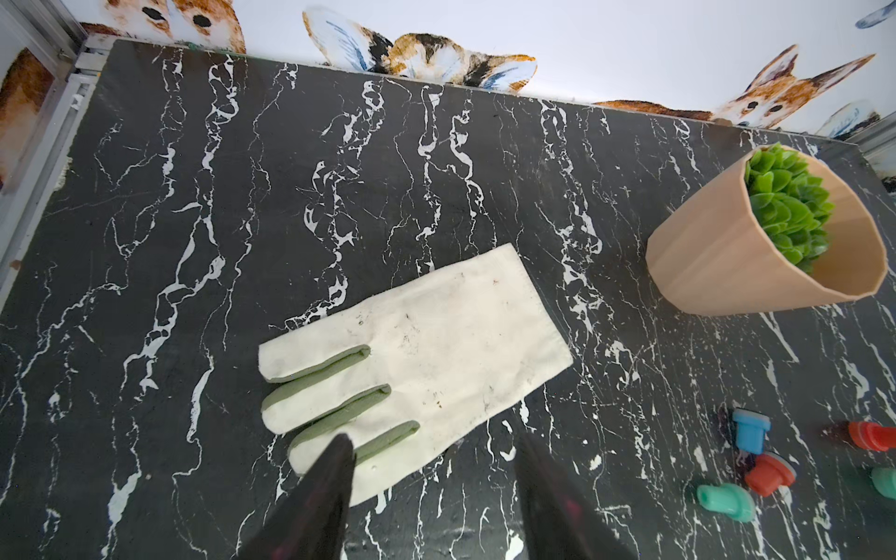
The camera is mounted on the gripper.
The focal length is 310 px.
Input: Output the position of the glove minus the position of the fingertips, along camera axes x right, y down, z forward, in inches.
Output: (-0.4, 0.4, 7.1)
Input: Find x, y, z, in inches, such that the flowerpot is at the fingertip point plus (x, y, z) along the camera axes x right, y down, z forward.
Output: (9.8, -2.3, 7.2)
